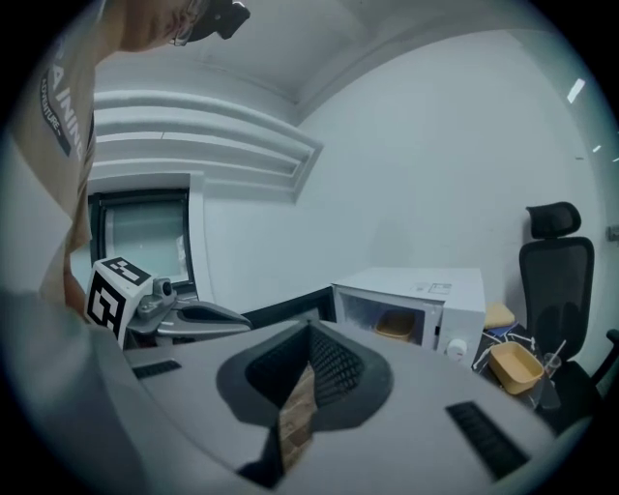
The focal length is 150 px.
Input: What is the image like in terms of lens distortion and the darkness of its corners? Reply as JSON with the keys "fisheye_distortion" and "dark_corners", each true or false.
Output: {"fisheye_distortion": true, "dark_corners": true}
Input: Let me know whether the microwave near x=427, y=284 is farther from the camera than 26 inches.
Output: No.
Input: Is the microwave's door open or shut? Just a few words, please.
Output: It is open.
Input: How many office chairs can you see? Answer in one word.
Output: One
